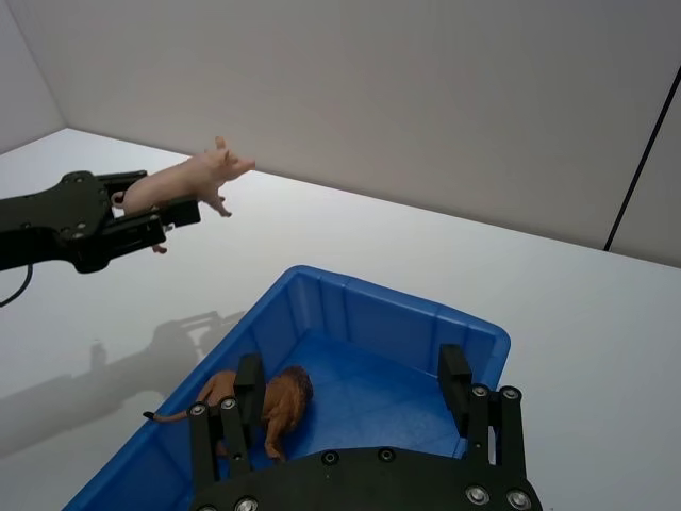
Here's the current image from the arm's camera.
closer one? the surface at (409, 407) / the surface at (19, 72)
the surface at (409, 407)
Report the depth value at the surface at (530, 384).
329 millimeters
the depth at the surface at (280, 244)?
496 millimeters
Please report how much more distance separates the camera from the surface at (430, 76) than from the surface at (279, 447).
154 millimeters
